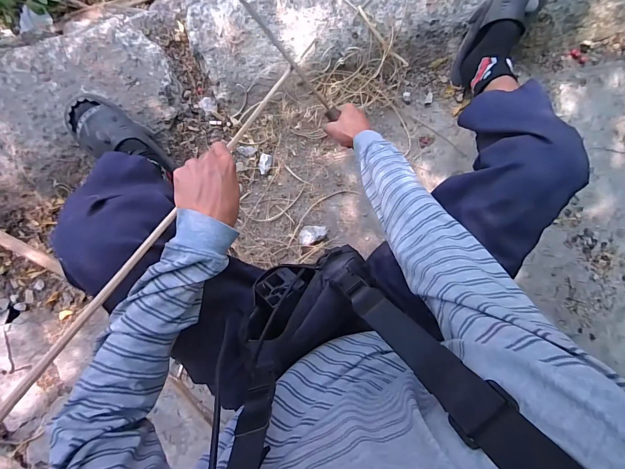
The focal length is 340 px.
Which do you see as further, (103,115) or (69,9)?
(69,9)

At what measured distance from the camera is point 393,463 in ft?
0.836

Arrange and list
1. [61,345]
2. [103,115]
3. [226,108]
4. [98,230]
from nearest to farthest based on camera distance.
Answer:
[61,345]
[98,230]
[103,115]
[226,108]

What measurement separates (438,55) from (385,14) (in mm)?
178

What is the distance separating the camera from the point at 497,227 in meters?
0.490

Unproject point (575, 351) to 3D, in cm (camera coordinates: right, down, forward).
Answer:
(19.2, 8.5, 24.8)

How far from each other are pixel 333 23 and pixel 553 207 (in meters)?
0.637

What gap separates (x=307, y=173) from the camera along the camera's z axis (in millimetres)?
940

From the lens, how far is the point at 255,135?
3.011 ft

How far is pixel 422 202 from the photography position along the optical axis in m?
0.481

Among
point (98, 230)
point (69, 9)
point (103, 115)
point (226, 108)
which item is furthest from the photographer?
point (69, 9)

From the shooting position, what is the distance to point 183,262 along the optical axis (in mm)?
383

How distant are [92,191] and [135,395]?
29.2cm

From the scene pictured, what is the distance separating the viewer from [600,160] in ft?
3.117

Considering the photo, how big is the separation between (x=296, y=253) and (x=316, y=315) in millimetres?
494

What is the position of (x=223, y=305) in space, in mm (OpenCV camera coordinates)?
(-155, 124, 592)

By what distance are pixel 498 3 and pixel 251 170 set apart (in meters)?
0.693

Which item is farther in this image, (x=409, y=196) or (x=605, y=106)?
(x=605, y=106)

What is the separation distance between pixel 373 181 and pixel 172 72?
0.613 metres

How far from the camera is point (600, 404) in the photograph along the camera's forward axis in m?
0.207

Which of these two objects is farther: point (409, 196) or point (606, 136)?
point (606, 136)

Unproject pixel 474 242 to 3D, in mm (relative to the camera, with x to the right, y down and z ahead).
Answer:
(199, 10, 419)

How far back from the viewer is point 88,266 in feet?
1.339
